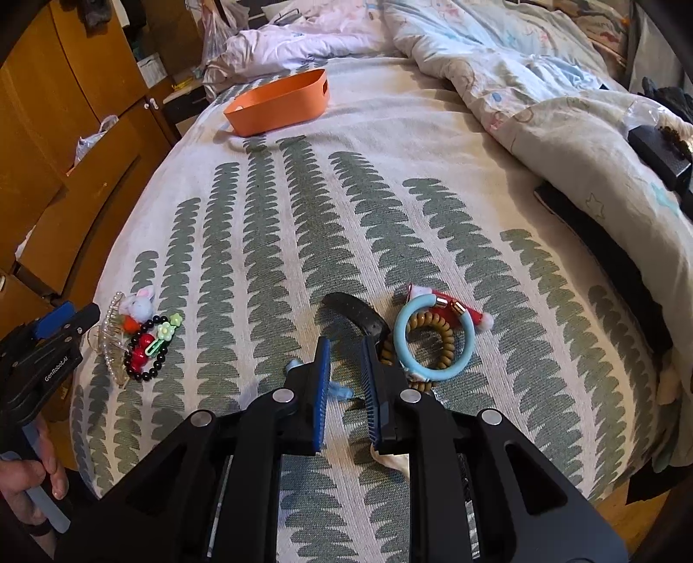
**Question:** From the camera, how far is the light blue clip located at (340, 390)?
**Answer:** ~7.1 inches.

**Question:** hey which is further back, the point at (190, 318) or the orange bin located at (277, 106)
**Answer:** The orange bin located at (277, 106).

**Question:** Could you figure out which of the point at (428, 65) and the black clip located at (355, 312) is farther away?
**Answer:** The point at (428, 65).

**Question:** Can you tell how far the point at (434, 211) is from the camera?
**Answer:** ~9.7 inches.

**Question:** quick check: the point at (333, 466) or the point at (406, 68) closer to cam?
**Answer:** The point at (333, 466).

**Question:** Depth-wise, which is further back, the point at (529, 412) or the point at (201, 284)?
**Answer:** The point at (201, 284).

